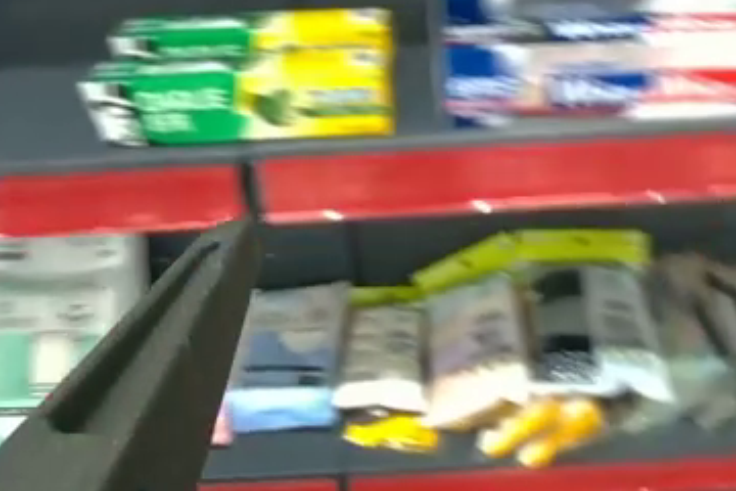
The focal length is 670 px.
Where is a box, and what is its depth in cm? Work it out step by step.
Location: (172, 37)
Opposite edges: (109, 43), (388, 27)
Size in pixels = √((388 - 109)² + (43 - 27)²) = 279 px
Physical size ≈ 19.7 cm
Distance = focal length × physical size / size in pixels = 670 × 19.7 / 279 = 47.3 cm
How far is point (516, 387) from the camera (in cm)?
70.9
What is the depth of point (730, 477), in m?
0.71
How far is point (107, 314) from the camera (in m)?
0.76
